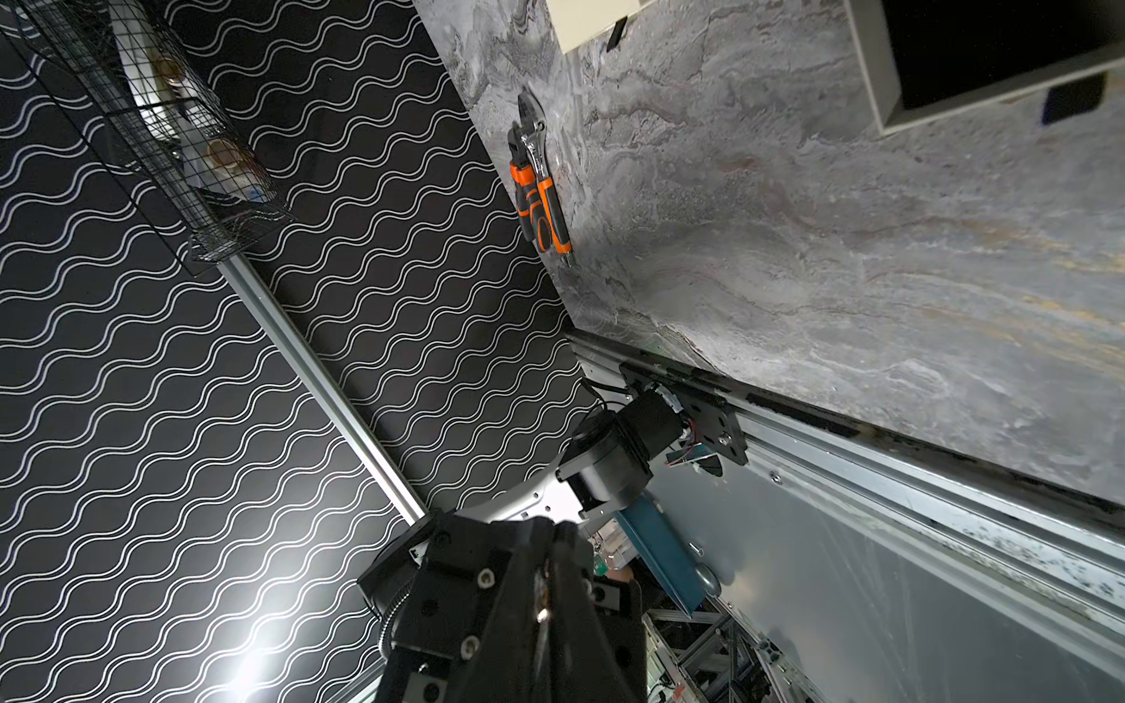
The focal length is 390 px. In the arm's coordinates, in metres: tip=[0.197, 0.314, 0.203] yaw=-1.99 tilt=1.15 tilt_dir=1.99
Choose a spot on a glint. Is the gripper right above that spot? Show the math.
Glint: at (541, 615)
Spot straight below the gripper: (1034, 187)
Offset right in the image ≈ 0.002 m
Offset up in the image ≈ 0.027 m, after correcting for the viewing angle (in raw pixels, the point is below the landing spot)
Image right, in the arm's axes = (cos(yaw), sin(yaw)) = (cos(-1.99), sin(-1.99)) = (-0.407, -0.913)
Image up, in the arm's axes = (-sin(yaw), cos(yaw)) = (0.913, -0.407)
Move = offset right · image right + offset up · image up = 0.002 · (-0.407, -0.913) + 0.027 · (0.913, -0.407) = (0.024, -0.013) m
Target = tip + move = (0.197, 0.314) + (0.024, -0.013) = (0.221, 0.301) m
Distance to move = √(0.024² + (-0.013)²) = 0.027 m
Lined up (within 0.02 m)? 0.027 ≥ 0.02, so no
